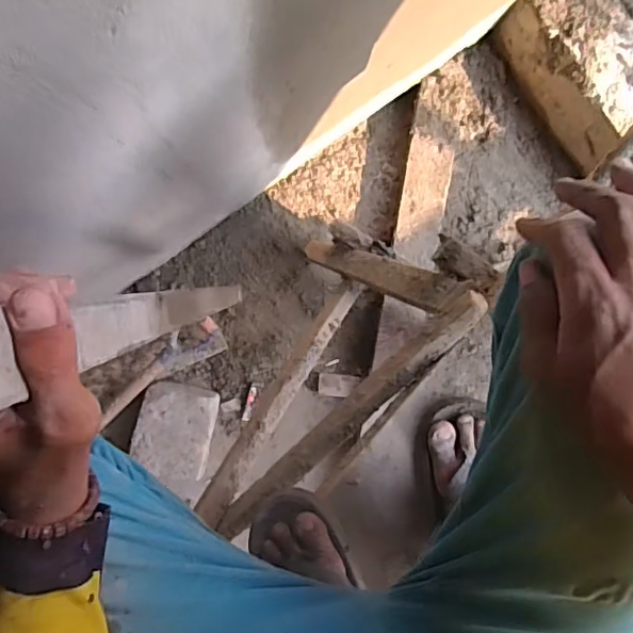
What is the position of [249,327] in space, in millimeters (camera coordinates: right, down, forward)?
(-190, 32, 1725)

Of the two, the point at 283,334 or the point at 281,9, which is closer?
the point at 281,9

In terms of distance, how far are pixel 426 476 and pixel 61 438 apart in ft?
1.816

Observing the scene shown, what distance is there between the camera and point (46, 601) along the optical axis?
28.6 centimetres

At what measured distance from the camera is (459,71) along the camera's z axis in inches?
67.97

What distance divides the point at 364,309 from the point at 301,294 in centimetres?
18.8

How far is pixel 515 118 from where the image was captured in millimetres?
1740

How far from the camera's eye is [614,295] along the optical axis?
0.970 ft

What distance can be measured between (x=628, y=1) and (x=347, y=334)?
1.095m

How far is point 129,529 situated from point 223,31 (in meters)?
0.524

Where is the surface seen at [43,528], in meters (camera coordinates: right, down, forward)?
(-0.125, 0.097, 0.277)

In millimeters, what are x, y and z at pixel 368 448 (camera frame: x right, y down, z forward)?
(63, 161, 738)

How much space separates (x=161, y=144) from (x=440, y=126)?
1018 mm

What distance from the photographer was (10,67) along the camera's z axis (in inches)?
19.53

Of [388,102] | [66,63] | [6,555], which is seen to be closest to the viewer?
[6,555]

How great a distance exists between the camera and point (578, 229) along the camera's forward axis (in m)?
0.320

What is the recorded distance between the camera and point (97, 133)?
695 mm

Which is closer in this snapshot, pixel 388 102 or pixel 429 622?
pixel 429 622

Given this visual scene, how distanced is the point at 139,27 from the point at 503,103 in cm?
141.5

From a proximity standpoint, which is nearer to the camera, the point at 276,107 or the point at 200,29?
the point at 200,29

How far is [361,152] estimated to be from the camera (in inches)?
68.32

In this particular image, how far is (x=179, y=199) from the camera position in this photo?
3.818ft

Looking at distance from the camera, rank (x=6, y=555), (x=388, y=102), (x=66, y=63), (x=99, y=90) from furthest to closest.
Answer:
(x=388, y=102) > (x=99, y=90) > (x=66, y=63) > (x=6, y=555)
